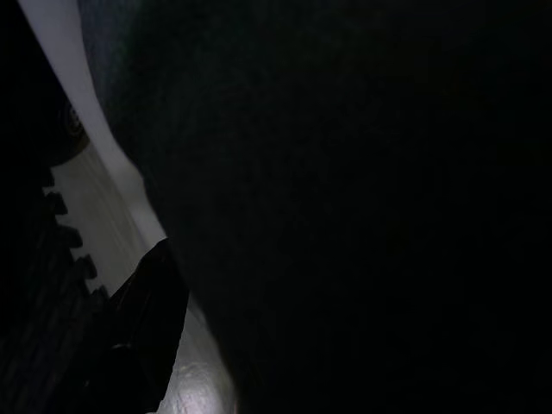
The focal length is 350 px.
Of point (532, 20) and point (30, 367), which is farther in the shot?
point (30, 367)

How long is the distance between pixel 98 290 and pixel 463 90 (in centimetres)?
57.5

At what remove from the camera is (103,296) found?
1.742 feet

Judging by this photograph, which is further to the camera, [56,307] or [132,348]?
[56,307]

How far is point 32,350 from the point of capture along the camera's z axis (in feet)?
1.586

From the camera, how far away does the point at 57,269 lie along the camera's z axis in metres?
0.529

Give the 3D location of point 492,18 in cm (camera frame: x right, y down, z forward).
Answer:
(5.3, -4.7, 8.7)

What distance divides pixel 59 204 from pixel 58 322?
18.9cm

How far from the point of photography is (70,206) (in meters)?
0.579

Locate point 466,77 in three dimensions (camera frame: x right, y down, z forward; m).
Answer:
(0.043, -0.030, 0.080)

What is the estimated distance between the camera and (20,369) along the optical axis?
0.474m

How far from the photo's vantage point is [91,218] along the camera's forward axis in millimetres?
581

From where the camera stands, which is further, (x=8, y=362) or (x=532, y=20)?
(x=8, y=362)

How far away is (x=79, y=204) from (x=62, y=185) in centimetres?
4.5

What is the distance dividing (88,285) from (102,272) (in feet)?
0.089

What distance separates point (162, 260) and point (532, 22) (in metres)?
0.106

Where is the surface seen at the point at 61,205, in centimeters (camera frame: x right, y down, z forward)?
(-35.8, -0.2, 57.4)

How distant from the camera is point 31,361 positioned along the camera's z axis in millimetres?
479

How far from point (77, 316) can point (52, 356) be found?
0.192 feet

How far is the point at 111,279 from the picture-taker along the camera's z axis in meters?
0.549

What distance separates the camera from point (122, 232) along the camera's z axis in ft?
1.909
